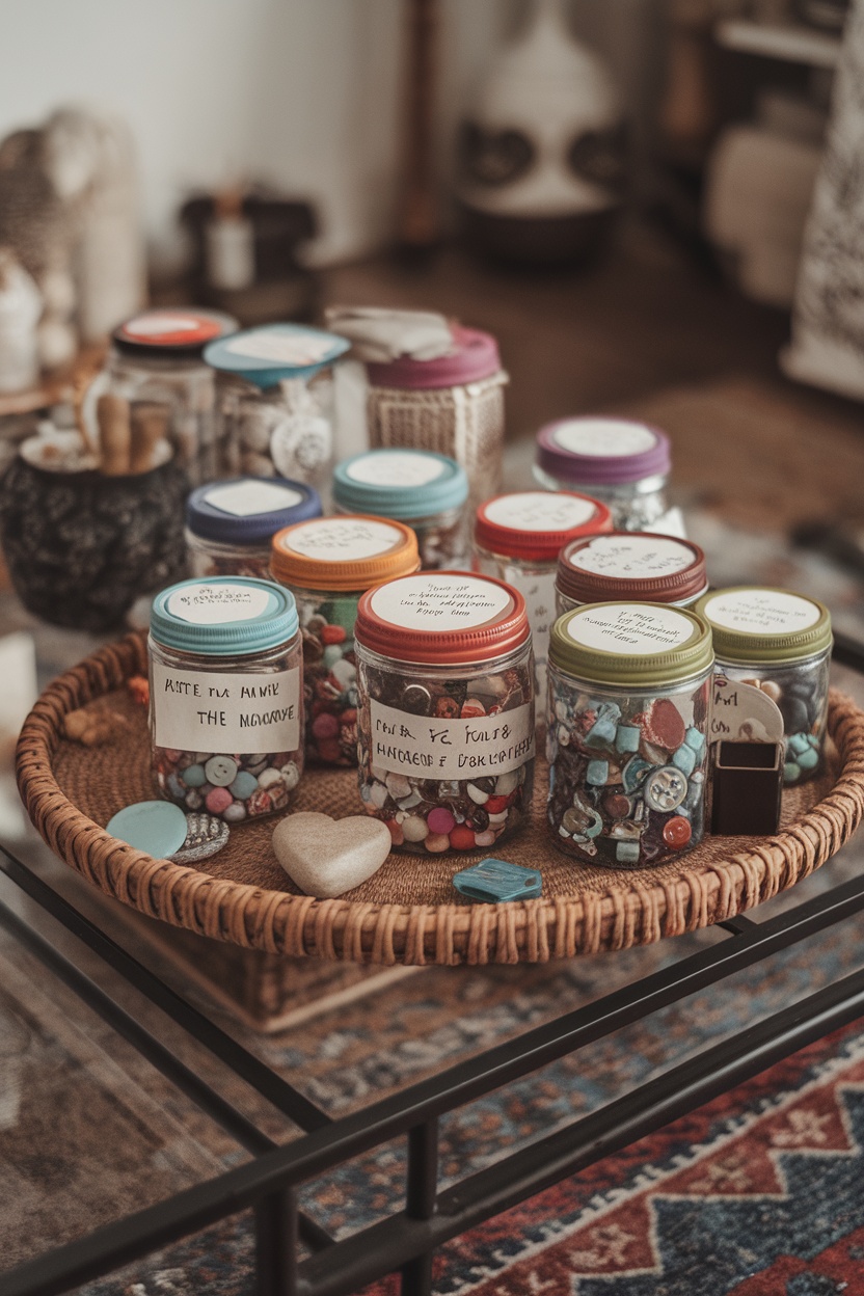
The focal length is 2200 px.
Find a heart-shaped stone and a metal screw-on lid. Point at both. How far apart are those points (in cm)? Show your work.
Heart-shaped stone: at (330, 851), depth ≈ 96.5 cm
Metal screw-on lid: at (631, 644), depth ≈ 95.7 cm
Offset in the image plane ≈ 15.9 cm
Depth offset = 96.5 − 95.7 = 0.8 cm
Straight-line distance = √(offset in the image plane² + depth offset²) = √(15.9² + 0.8²) = 15.9 cm
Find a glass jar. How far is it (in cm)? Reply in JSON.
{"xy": [444, 711], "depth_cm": 95.9}
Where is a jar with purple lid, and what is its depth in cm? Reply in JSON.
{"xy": [444, 407], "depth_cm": 121.1}
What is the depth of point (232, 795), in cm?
102.0
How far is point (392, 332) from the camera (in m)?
1.224
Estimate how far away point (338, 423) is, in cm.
126.9
